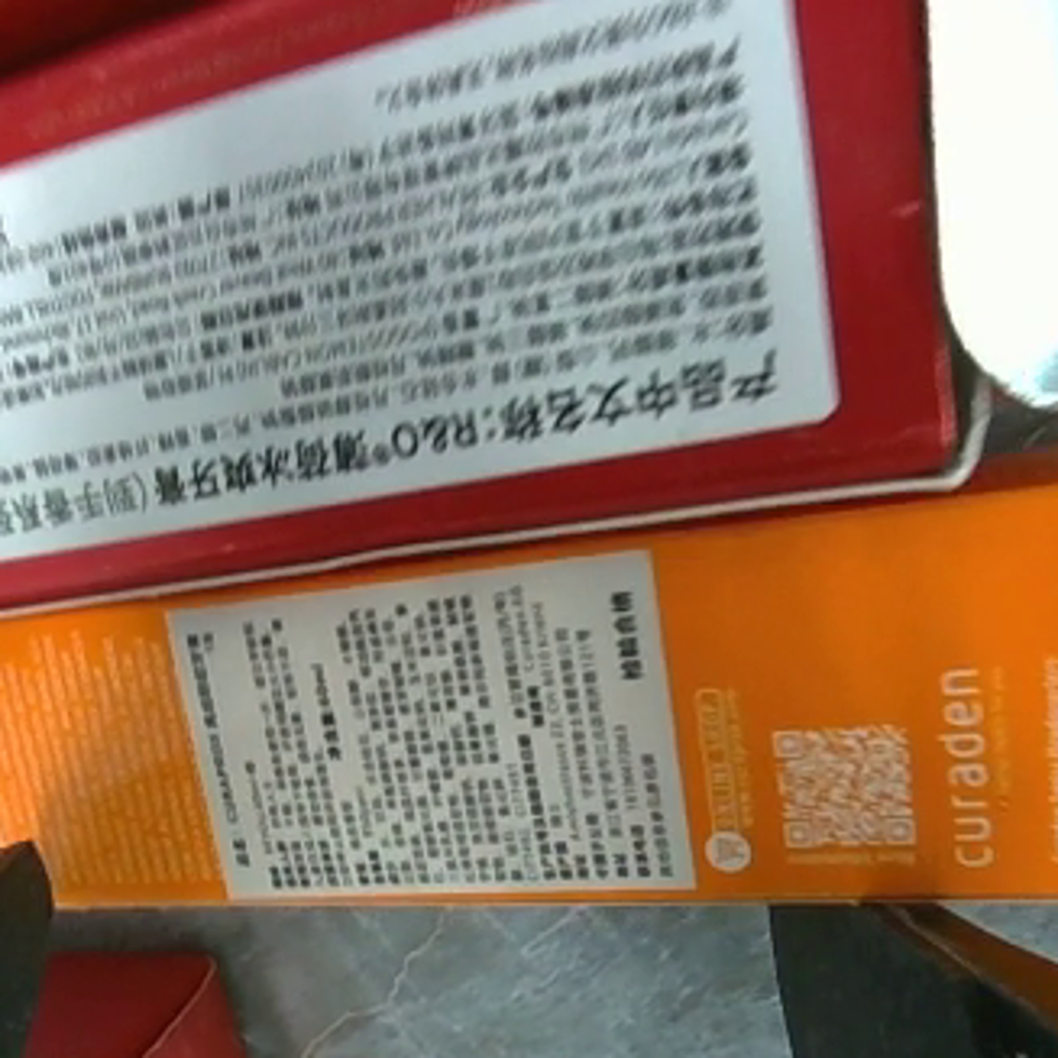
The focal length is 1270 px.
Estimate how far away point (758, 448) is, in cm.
10.4
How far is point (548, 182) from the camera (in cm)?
10.3
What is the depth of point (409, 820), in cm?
13.5
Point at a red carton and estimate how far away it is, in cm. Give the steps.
Position in the image: (454, 241)
Endpoints: (128, 43), (204, 581)
Size in pixels = sqrt((204 - 128)^2 + (581 - 43)^2) = 543 px
Actual size: about 4.9 cm
Depth = focal length * actual size / size in pixels = 1270 * 4.9 / 543 = 11.5 cm
